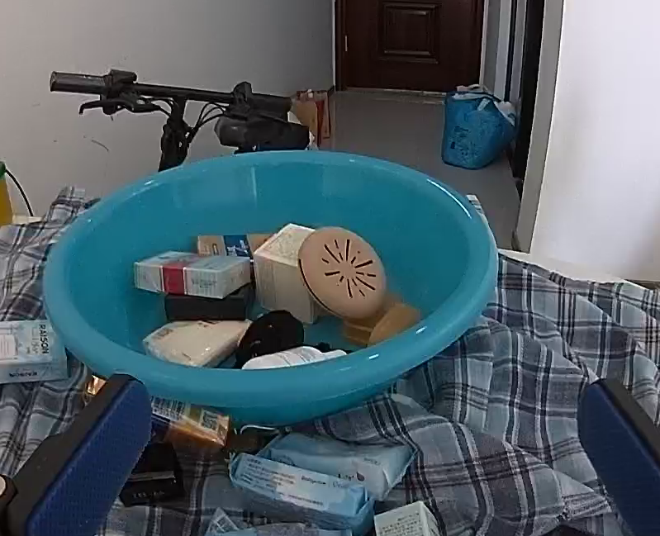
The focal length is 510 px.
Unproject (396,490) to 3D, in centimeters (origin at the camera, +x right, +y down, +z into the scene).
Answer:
(3.8, 13.3, 28.1)

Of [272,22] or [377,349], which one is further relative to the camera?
[272,22]

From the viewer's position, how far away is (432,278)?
16.10 inches

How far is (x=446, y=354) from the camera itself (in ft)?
1.23

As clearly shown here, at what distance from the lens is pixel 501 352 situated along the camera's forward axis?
1.166ft

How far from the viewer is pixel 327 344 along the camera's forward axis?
0.40 m

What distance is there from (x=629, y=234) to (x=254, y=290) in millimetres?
1542

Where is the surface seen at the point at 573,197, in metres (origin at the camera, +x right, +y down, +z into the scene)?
(0.795, -0.222, 1.516)

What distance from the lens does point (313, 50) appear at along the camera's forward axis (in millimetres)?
3417

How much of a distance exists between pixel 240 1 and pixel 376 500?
2313mm

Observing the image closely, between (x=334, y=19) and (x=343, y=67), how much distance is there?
425mm

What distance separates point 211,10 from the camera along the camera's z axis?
183.8 cm

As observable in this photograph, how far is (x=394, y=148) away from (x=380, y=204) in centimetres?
255.9

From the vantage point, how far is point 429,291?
404 mm

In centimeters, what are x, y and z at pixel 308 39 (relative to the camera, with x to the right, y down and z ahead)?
(-16.2, -156.0, 323.5)

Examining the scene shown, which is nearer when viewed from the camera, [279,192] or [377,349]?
[377,349]

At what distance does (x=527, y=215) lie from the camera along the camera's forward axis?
1708 millimetres

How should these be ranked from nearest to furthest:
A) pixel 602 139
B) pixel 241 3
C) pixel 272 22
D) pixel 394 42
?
1. pixel 602 139
2. pixel 241 3
3. pixel 272 22
4. pixel 394 42

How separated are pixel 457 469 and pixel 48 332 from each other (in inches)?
13.44

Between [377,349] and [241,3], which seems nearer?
[377,349]

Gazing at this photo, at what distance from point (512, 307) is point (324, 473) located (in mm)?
249

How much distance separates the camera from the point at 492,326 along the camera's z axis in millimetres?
378

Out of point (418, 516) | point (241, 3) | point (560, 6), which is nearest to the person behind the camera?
point (418, 516)
